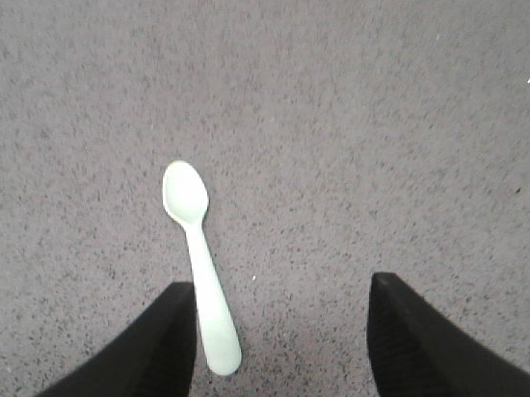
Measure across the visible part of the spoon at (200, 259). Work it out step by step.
Actual size ≈ 16.6 cm
Endpoints: (176, 161), (229, 374)
Size in the image = √((229 − 176)² + (374 − 161)²) = 219 px
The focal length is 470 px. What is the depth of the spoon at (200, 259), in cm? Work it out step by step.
Distance from the camera = focal length × actual size ÷ size in the image = 470 × 16.6 ÷ 219 = 35.6 cm
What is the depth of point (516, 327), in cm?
33.5
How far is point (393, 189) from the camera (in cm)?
38.1
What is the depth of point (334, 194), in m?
0.376
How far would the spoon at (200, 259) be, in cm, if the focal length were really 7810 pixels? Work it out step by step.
Distance from the camera = focal length × actual size ÷ size in the image = 7810 × 16.6 ÷ 219 = 592.0 cm
